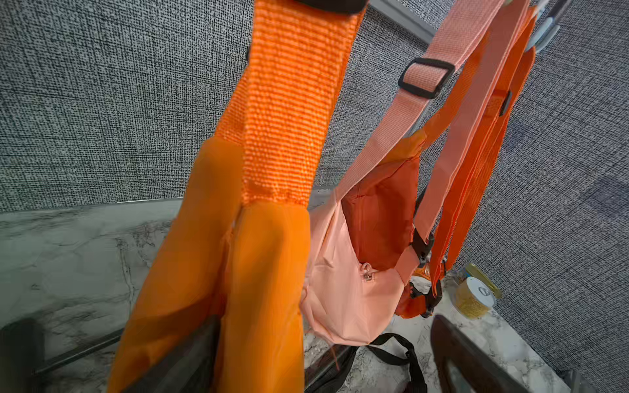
1. Coming at the pink strap @ (464, 28) from the side nearest the gripper: is that from the left or right in the image?
Left.
2. Between saying the pink strap @ (464, 28) is on the photo's right and saying it is on the photo's left, which is the mistake, the first or the second?
The second.
